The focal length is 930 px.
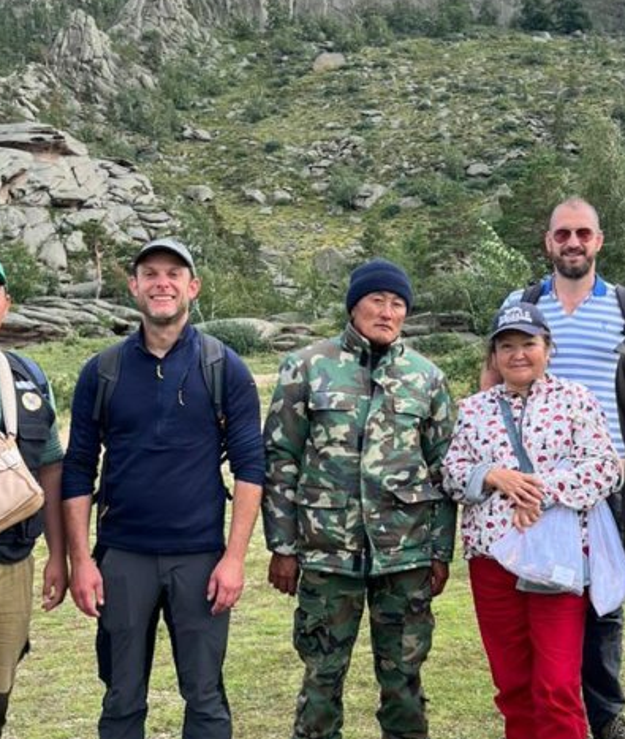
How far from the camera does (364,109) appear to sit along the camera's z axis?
7102 centimetres

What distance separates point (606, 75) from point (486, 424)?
73.7 m

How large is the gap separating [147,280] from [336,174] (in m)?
60.2

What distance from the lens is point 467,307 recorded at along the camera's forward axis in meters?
36.0

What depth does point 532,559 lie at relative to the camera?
3448 millimetres

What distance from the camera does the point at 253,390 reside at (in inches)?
140

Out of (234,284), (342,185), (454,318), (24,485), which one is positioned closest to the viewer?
(24,485)

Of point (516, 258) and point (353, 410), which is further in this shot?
point (516, 258)

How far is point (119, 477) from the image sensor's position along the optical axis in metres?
3.62

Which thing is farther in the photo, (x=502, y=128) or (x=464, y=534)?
(x=502, y=128)

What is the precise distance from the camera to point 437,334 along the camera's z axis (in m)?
33.3

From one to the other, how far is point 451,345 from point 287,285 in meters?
22.6

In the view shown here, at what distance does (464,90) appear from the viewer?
7190cm

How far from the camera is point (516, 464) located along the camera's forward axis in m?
3.54

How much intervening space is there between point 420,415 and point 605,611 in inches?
39.1

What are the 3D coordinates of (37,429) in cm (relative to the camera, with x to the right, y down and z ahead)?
(-101, 21, 359)

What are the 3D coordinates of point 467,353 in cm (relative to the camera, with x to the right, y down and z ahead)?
(368, -39, 2195)

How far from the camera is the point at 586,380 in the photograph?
4126 millimetres

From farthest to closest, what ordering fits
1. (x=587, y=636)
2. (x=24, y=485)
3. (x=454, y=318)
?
(x=454, y=318) > (x=587, y=636) > (x=24, y=485)

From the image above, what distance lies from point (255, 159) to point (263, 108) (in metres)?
10.3

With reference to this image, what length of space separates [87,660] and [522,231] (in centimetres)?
3063

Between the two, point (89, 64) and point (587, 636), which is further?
point (89, 64)

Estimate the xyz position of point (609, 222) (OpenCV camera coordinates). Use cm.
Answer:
(1154, -570, 3503)
